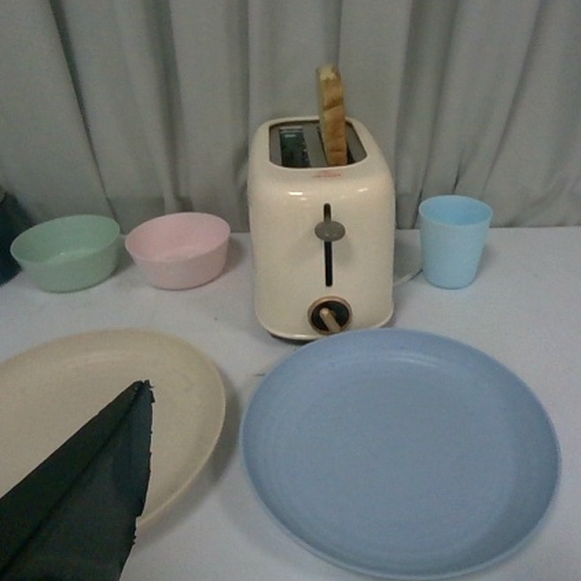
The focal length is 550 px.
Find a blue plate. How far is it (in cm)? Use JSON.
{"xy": [400, 453], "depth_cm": 40.4}
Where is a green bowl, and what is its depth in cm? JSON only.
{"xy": [47, 247], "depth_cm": 66.0}
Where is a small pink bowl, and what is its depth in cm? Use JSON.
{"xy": [180, 265], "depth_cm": 59.7}
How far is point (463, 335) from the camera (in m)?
0.54
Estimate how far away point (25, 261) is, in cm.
59.1
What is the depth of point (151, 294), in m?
0.61
